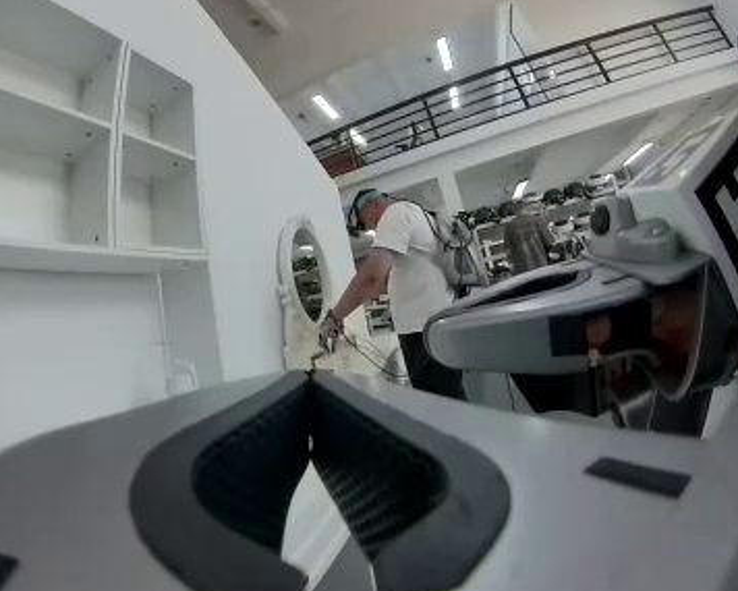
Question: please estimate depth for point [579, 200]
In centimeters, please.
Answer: Roughly 370.9cm.

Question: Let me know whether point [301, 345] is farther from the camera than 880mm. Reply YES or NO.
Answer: YES

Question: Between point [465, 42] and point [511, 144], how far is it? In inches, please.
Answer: It comes to 86.9in.

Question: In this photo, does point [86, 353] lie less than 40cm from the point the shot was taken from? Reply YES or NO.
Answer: NO

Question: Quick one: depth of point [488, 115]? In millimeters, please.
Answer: About 3989mm from the camera.

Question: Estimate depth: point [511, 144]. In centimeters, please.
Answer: Looks like 365.9cm.

